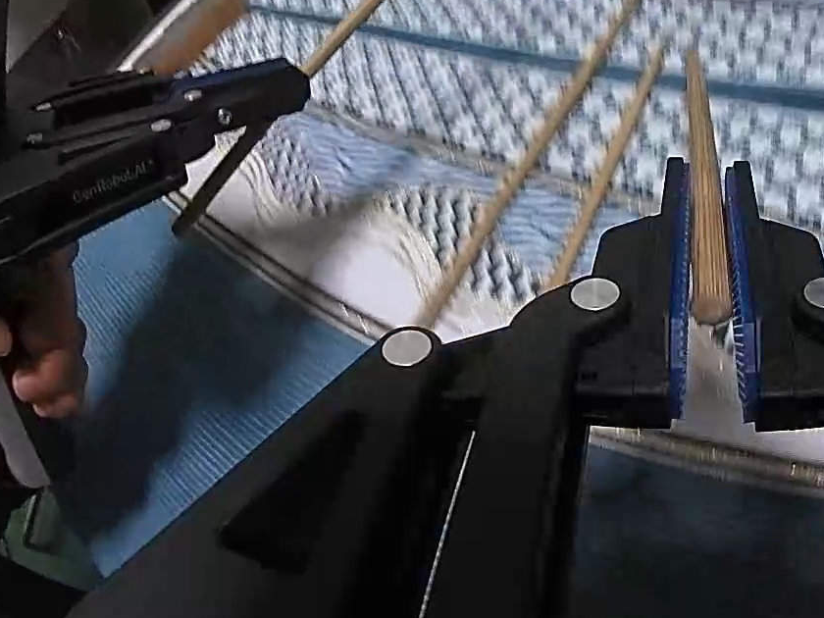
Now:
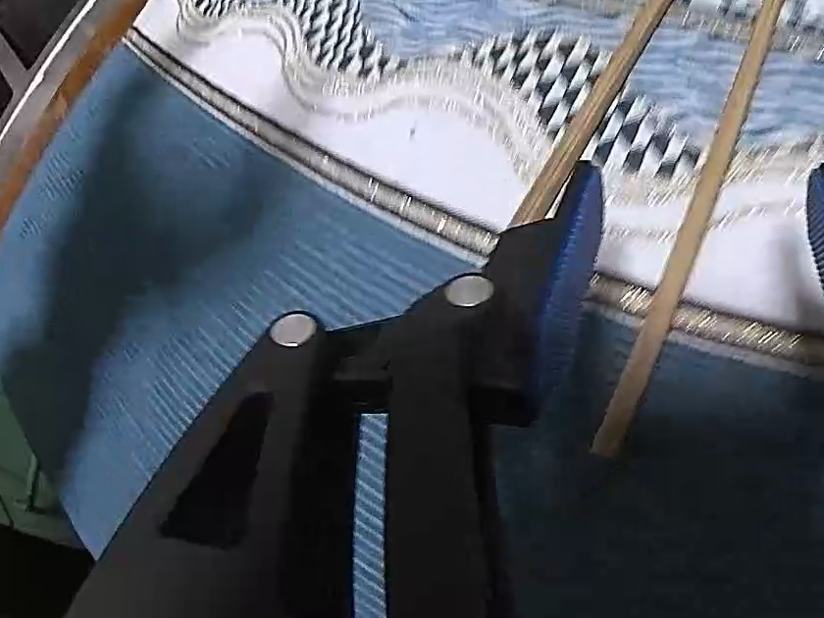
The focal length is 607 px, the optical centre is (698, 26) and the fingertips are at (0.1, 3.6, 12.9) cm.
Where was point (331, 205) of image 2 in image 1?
[291, 309]
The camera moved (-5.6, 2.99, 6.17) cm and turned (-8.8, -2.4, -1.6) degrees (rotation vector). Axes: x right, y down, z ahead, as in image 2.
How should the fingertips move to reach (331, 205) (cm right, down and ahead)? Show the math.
Match in image 1: (291, 309)
Lens distortion: too large to triangulate
Estimated depth ≈ 17.1 cm
Right of the camera ≈ -12.4 cm
Down from the camera ≈ 6.0 cm
Offset = (right, down, depth) - fingertips = (-12.4, 6.0, 17.1) - (0.1, 3.6, 12.9) = (-12.5, 2.4, 4.2) cm
Between the fingers? no
